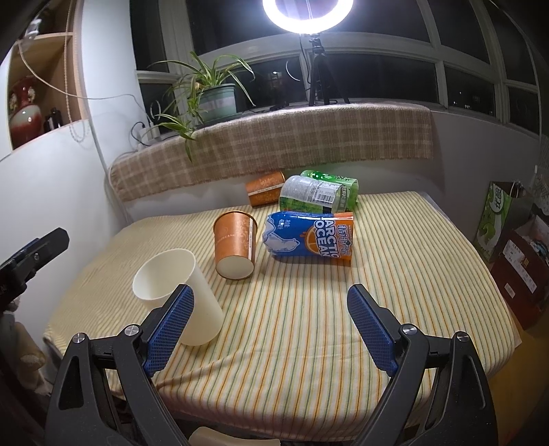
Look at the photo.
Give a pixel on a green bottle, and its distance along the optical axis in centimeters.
319,194, 31.2 cm

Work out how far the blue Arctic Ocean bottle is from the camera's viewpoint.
26.7 cm

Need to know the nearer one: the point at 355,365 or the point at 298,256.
the point at 355,365

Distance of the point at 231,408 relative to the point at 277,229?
22.2 cm

